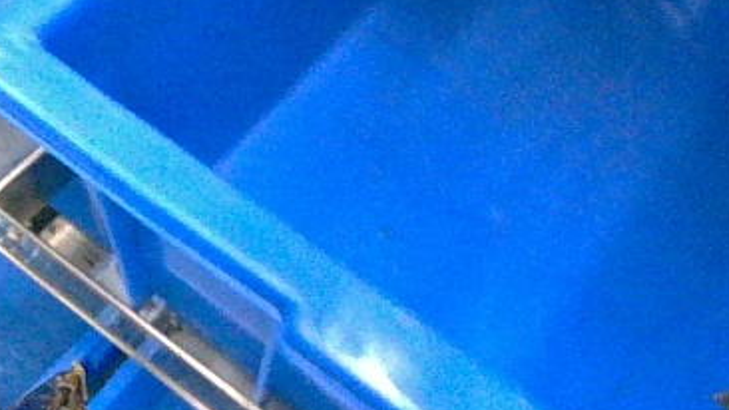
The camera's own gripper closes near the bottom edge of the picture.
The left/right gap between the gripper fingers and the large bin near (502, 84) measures 70 millimetres to the right.
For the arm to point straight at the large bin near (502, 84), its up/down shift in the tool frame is 83 millimetres down.
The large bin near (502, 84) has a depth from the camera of 439 millimetres.
